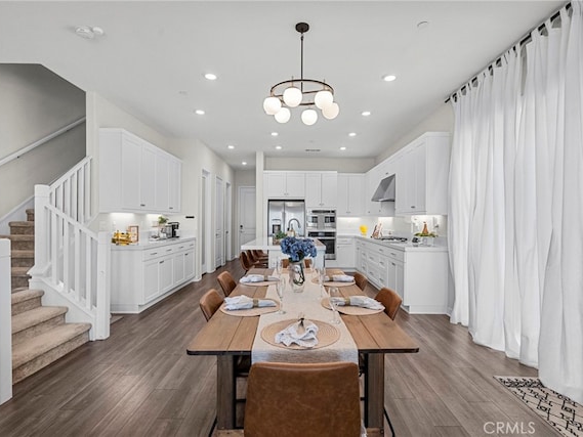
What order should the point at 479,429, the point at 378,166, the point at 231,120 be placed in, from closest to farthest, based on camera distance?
the point at 479,429 → the point at 231,120 → the point at 378,166

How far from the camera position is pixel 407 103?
4494 millimetres

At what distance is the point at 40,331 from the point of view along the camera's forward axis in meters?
3.01

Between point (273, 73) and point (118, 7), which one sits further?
point (273, 73)

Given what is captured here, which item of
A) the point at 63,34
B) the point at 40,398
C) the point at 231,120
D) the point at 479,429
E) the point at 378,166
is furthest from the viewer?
the point at 378,166

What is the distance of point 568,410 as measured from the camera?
6.84ft

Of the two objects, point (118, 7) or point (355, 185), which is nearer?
point (118, 7)

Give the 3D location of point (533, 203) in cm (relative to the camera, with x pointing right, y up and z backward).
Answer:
(215, 14, -273)

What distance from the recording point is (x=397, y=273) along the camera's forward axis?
4.63 meters

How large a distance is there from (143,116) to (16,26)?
236 centimetres

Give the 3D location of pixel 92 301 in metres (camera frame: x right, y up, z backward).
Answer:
(-2.28, -0.95, -3.61)

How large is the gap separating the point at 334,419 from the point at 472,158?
3.61m

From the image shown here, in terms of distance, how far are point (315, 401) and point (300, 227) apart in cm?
676

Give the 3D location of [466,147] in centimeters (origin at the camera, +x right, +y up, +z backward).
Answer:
(218, 88, -383)

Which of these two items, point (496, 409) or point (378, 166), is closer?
point (496, 409)

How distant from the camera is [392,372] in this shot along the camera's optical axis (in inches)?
105

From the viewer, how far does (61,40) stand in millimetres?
3032

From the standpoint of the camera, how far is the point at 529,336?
2.70 metres

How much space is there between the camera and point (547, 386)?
2.33 m

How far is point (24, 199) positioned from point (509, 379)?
6277 mm

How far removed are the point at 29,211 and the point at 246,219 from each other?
254 inches

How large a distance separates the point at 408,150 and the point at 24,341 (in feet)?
17.4

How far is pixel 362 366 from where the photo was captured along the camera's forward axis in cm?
188
